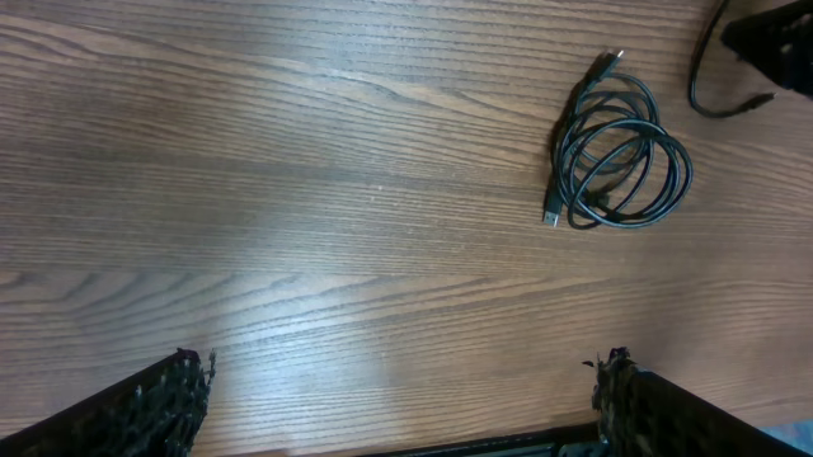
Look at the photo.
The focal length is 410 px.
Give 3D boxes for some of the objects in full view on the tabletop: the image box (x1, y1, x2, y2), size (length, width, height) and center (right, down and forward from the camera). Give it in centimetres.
coiled black USB cable: [544, 52, 692, 230], [17.3, 14.7, 7.2], [20.0, -4.7, 36.5] cm

